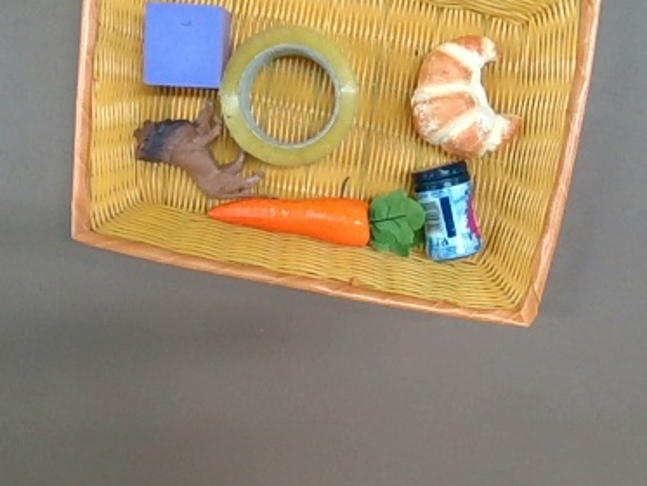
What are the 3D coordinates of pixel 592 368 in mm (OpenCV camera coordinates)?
(246, 115, 606)

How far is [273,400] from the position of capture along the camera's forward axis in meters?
0.62

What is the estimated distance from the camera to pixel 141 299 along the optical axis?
0.61 metres

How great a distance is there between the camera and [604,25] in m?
0.56

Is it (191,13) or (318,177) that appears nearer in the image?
(191,13)

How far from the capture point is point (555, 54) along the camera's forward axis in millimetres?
532

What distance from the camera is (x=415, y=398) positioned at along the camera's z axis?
0.61m

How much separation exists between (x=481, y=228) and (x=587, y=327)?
0.14 metres

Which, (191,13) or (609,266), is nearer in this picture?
(191,13)

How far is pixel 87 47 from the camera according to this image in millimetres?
515

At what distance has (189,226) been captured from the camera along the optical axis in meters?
0.57

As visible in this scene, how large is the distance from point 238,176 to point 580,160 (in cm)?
29.5

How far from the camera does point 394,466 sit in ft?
2.05

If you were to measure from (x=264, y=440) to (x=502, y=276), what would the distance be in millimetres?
265

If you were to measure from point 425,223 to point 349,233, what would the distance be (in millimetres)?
64

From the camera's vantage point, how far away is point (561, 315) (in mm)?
599

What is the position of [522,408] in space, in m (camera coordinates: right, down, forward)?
(0.184, 0.153, 0.613)

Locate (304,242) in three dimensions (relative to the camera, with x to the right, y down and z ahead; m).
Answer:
(-0.016, 0.000, 0.579)

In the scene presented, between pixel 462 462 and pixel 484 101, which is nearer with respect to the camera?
pixel 484 101

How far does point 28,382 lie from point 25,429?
0.155 feet

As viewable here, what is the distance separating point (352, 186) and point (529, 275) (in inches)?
6.60
